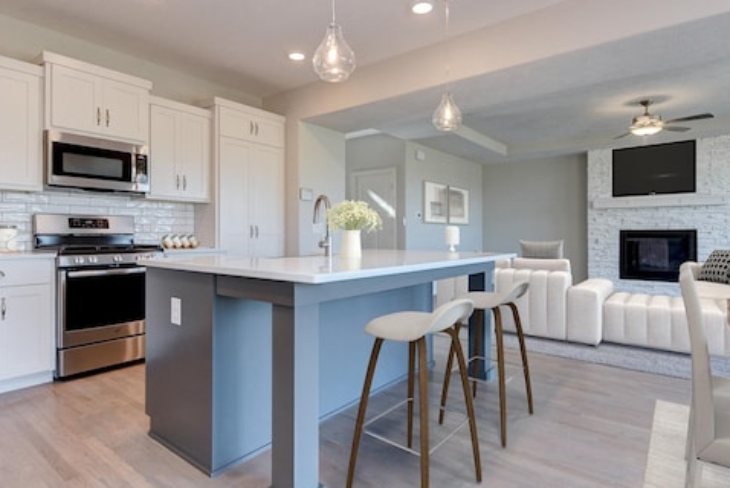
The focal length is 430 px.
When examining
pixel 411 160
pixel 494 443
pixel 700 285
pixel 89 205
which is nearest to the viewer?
pixel 494 443

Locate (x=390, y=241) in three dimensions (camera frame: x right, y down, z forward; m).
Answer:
(0.41, -0.04, 7.25)

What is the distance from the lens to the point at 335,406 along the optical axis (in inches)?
102

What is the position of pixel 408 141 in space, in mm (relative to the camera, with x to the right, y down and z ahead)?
(691, -1675, 6967)

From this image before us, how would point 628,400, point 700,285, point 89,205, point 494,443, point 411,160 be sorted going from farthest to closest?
point 411,160, point 700,285, point 89,205, point 628,400, point 494,443

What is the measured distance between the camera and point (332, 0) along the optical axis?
298 cm

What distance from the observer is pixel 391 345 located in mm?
3103

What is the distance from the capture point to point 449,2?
118 inches

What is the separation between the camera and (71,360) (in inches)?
122

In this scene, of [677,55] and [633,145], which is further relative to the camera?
[633,145]

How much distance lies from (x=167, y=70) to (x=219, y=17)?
4.35ft

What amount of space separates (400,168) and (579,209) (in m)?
3.68

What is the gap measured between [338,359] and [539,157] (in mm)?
7238

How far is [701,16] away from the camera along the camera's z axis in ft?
8.32

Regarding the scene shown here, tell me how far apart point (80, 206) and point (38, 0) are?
1.57 meters

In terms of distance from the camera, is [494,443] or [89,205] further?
[89,205]

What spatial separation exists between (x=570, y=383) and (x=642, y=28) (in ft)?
7.90

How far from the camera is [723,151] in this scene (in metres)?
6.65

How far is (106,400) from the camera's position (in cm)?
274

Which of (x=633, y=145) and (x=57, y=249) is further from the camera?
(x=633, y=145)

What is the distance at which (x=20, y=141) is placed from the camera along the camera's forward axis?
304 centimetres

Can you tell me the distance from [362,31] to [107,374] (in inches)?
132

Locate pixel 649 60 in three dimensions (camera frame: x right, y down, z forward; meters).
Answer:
(2.00, -1.30, 3.08)
